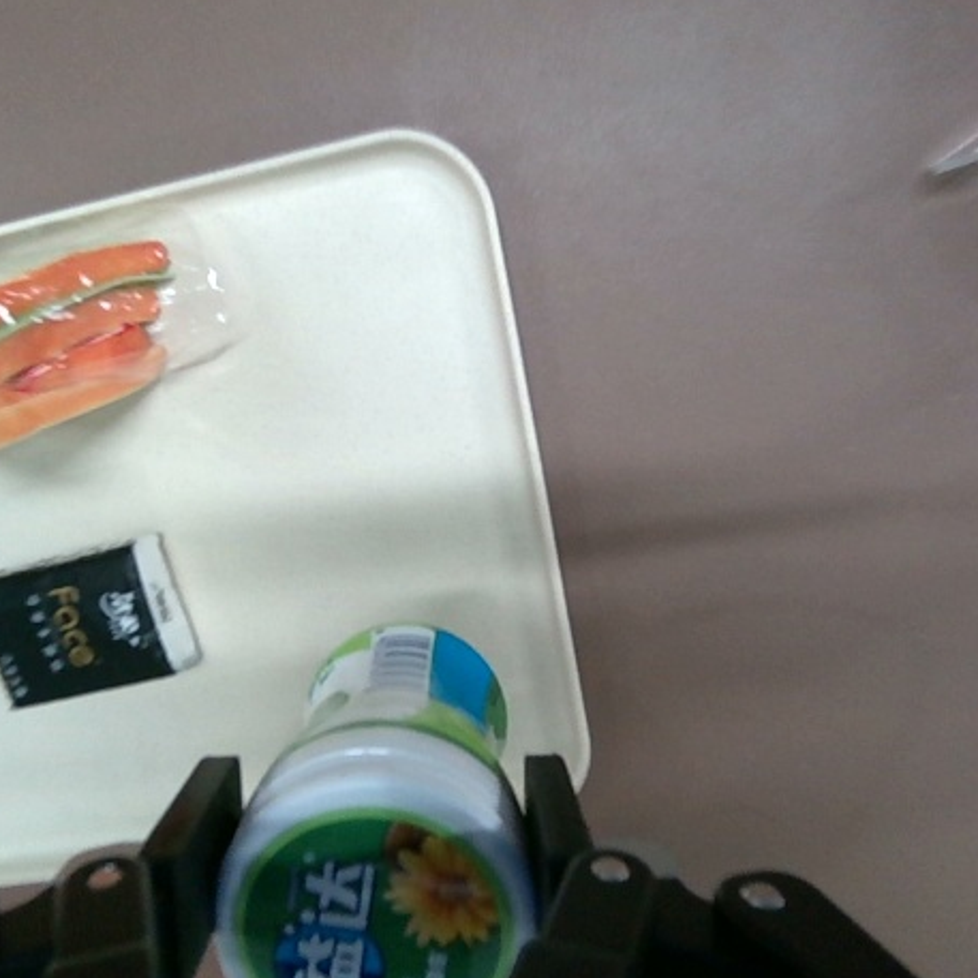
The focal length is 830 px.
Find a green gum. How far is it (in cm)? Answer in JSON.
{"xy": [373, 848], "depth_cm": 12.4}
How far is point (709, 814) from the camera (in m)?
0.334
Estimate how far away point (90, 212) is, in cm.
30.3
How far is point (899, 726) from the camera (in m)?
0.319
